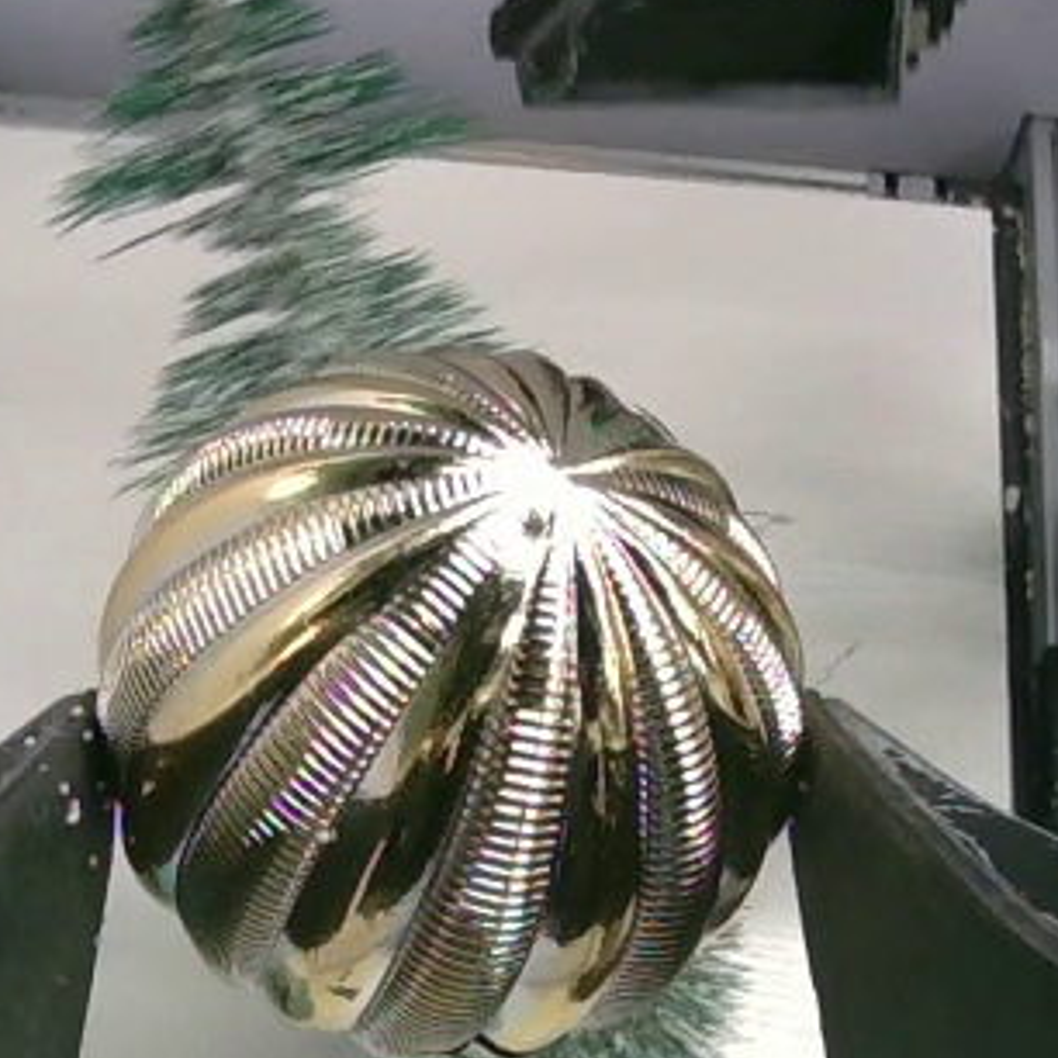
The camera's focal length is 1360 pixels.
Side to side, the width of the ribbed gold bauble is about 7.2 cm.
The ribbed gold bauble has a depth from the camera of 12.4 cm.
